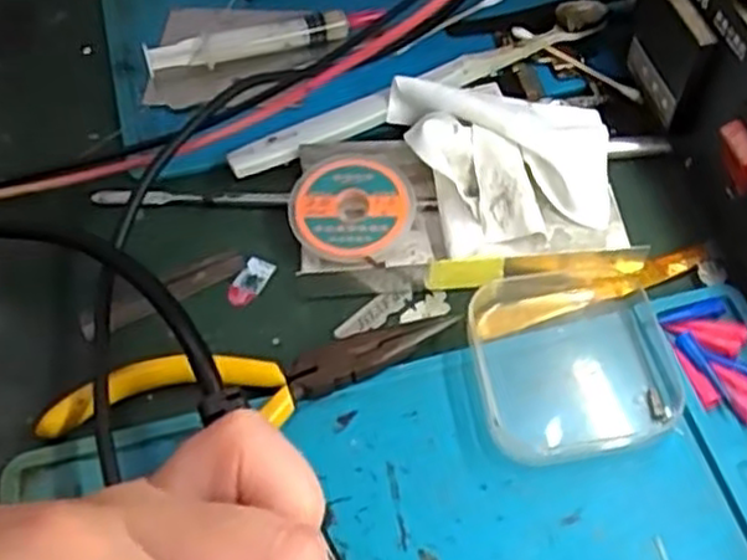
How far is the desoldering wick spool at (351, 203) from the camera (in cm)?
30.9
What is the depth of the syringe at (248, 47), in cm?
36.9
